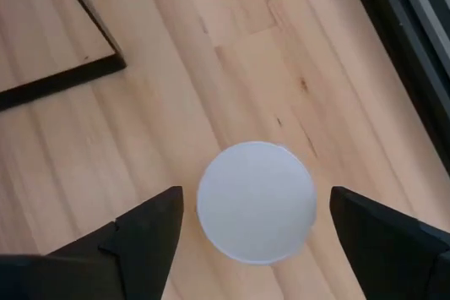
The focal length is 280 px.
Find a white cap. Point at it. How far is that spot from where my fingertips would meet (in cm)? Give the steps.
Where the fingertips would meet: pixel (261, 196), depth ~ 10.9 cm
White cap: pixel (256, 193), depth ~ 10.4 cm
Ahead = object depth - fingertip depth = 10.4 - 10.9 = -0.5 cm
Right of the fingertips ~ -0.2 cm
Down from the fingertips ~ -0.2 cm
Distance = sqrt(ahead**2 + right**2 + down**2) = sqrt((-0.5)**2 + (-0.2)**2 + (-0.2)**2) = 0.6 cm
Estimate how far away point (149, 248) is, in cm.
7.4
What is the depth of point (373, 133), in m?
0.180
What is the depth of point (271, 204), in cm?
10.4
